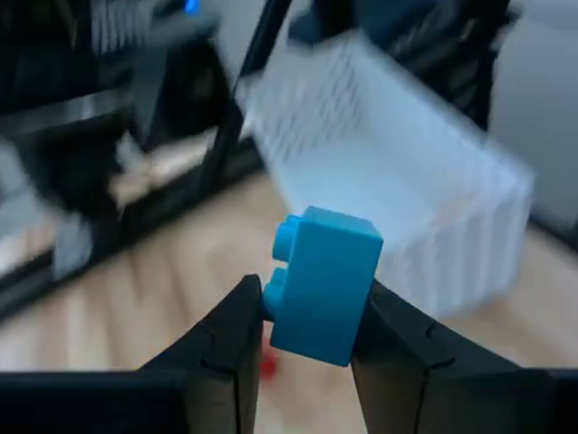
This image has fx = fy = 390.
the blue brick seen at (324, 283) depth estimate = 0.09 meters
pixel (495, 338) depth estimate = 0.31 meters
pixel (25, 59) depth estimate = 0.20 meters
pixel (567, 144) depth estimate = 0.90 meters
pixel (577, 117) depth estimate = 0.87 meters
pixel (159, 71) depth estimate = 0.19 meters
